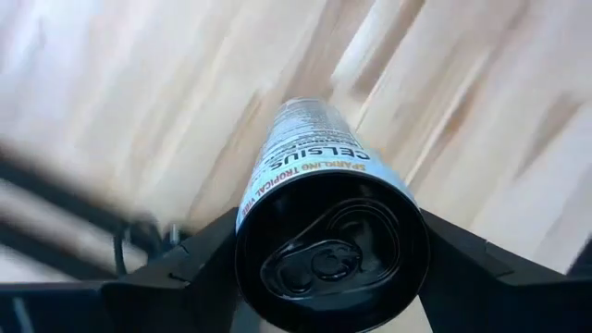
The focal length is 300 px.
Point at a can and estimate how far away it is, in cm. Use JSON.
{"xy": [331, 262], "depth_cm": 8.8}
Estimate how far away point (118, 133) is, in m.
0.287
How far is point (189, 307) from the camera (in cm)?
6.0
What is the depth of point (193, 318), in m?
0.062
